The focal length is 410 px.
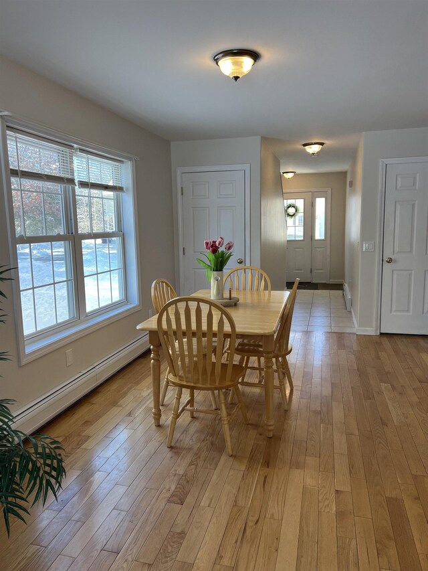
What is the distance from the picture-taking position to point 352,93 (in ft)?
10.8

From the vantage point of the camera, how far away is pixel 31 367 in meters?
2.70

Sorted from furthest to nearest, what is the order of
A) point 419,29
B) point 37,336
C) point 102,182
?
point 102,182, point 37,336, point 419,29

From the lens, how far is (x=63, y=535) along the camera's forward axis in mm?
1827

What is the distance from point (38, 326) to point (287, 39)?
242 centimetres

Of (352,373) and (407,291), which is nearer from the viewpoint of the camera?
(352,373)

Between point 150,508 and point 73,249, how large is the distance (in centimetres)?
200

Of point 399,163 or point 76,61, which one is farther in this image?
point 399,163

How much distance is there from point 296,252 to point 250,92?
6.35 meters

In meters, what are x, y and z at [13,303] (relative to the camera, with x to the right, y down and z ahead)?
(-1.23, 0.11, 2.54)

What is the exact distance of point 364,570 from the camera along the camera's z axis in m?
1.62

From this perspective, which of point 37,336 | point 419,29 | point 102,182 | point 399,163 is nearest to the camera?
point 419,29

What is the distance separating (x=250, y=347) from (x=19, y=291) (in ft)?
5.25

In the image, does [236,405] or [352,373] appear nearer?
[236,405]

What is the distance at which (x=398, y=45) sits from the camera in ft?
7.89

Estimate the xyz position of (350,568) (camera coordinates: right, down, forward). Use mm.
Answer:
(535, 1113, 1631)

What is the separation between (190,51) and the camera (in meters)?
2.43

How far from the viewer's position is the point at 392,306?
193 inches

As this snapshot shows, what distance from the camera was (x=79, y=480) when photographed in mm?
2219

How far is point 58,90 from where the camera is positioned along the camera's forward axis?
2.95 metres

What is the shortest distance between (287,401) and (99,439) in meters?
1.37

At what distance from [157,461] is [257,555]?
851 mm

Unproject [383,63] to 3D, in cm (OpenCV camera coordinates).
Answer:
(109, -143, 267)
